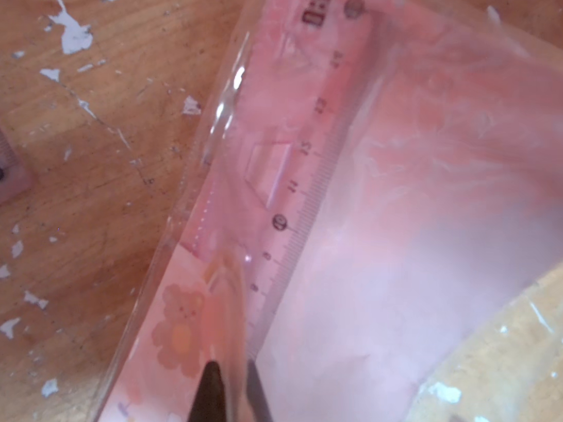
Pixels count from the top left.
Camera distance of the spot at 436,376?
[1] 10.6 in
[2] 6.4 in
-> [2]
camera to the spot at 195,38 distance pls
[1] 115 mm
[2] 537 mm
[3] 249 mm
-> [1]
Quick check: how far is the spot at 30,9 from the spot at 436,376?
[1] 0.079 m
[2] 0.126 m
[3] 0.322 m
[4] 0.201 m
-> [4]
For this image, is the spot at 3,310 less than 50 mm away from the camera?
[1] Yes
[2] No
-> [2]
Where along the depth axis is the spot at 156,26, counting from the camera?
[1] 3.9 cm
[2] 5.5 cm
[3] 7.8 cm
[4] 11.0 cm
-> [4]
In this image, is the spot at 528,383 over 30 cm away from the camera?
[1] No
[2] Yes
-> [1]
